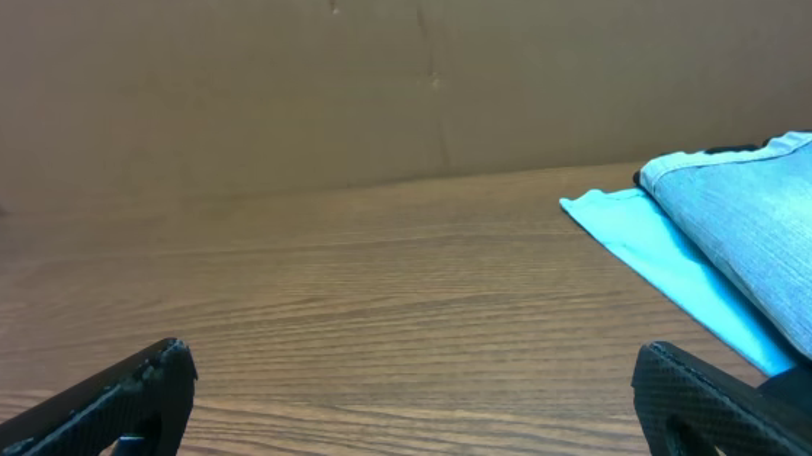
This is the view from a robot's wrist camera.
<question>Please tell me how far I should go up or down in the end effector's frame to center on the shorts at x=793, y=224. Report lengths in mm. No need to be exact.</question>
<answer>It's 81 mm down.</answer>
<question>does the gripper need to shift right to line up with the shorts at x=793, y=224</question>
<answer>Yes.</answer>
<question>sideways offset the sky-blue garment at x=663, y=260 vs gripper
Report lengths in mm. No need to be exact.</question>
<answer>My estimate is 210 mm to the right.</answer>
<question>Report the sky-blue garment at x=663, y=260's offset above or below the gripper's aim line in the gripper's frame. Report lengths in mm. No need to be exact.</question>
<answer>Shift 146 mm down.</answer>
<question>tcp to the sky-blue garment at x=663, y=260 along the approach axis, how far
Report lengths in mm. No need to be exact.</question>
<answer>267 mm from the fingertips.</answer>
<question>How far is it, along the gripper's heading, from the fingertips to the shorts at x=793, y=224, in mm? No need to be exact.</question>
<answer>The shorts at x=793, y=224 are 211 mm ahead.</answer>
